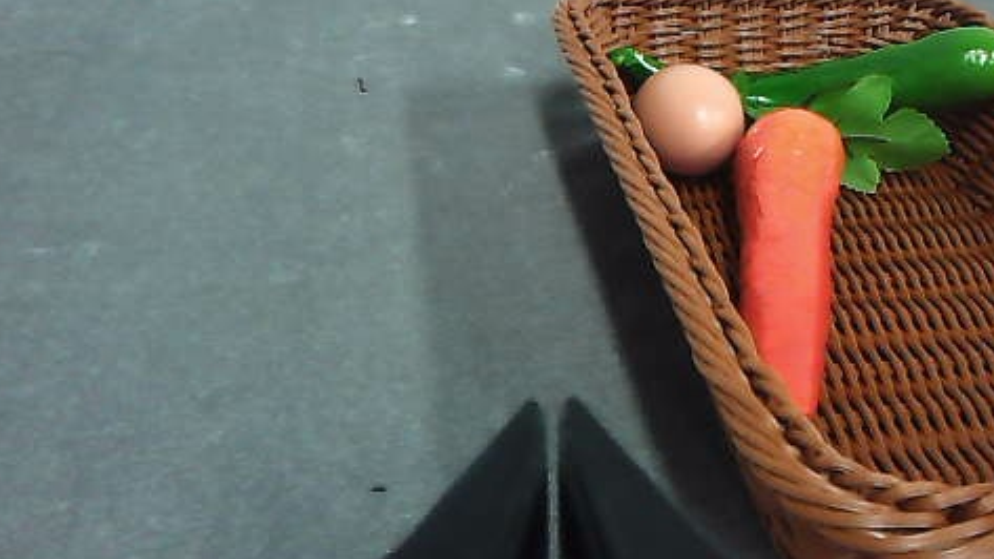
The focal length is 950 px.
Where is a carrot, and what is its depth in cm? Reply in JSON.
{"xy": [793, 154], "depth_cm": 33.4}
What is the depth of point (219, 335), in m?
0.31
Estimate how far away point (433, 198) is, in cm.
38.9
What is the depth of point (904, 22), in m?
0.45
